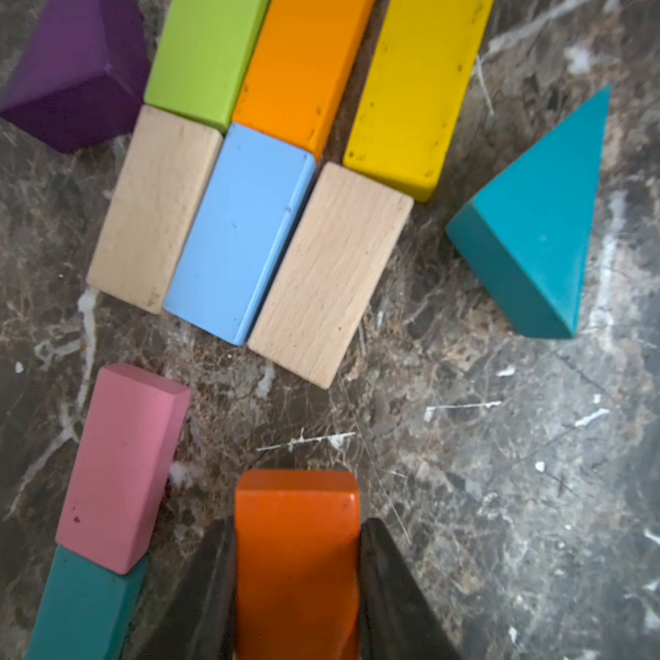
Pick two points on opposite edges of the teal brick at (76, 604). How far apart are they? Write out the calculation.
Real size ~ 3.2 cm
Edge pixels: (43, 595), (131, 621)
Size in pixels = sqrt((131 - 43)**2 + (621 - 595)**2) = 92 px
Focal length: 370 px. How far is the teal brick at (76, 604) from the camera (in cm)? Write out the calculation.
Depth = focal length * real size / size in pixels = 370 * 3.2 / 92 = 12.9 cm
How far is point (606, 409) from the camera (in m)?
0.114
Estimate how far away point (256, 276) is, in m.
0.116
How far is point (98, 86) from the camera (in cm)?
11.4
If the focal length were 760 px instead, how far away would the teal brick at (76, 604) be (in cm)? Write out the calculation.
Depth = focal length * real size / size in pixels = 760 * 3.2 / 92 = 26.4 cm
